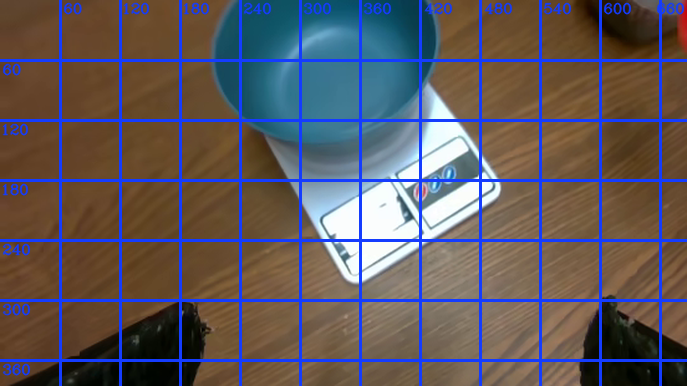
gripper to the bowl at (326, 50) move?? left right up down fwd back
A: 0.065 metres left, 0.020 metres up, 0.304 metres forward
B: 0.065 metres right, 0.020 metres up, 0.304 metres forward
A
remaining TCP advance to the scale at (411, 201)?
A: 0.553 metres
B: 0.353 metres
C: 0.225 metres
C
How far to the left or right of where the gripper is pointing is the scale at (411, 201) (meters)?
0.010 metres right
